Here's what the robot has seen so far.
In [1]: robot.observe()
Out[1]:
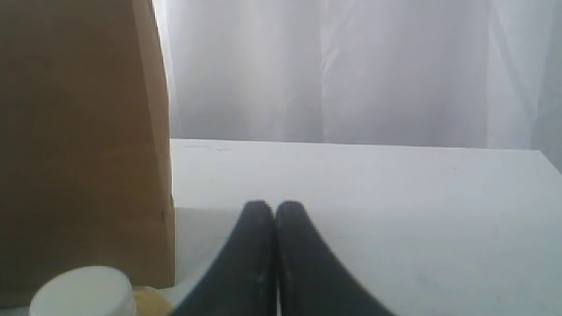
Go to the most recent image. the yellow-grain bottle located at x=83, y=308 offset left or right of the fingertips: 71 millimetres left
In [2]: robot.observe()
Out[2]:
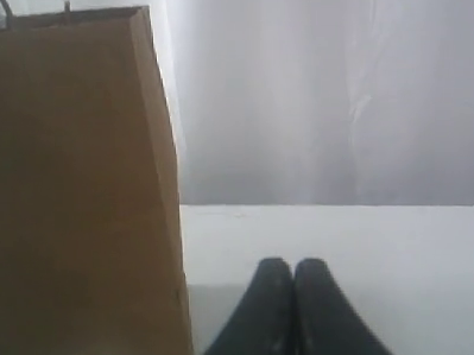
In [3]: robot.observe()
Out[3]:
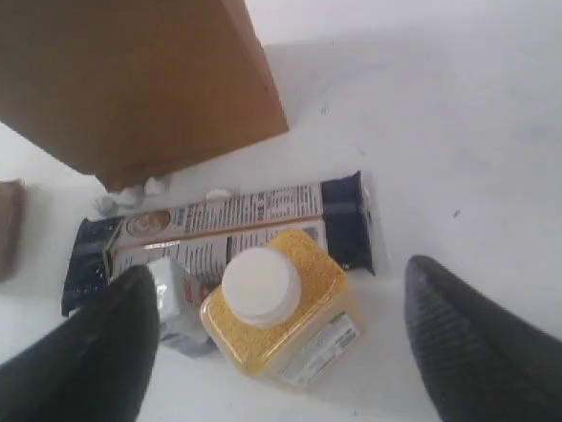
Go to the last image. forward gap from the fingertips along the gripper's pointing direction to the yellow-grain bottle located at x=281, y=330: 108 millimetres
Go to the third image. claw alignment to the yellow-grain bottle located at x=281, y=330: 6 millimetres right; 95 millimetres down
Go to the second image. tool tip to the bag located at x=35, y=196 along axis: 258 millimetres
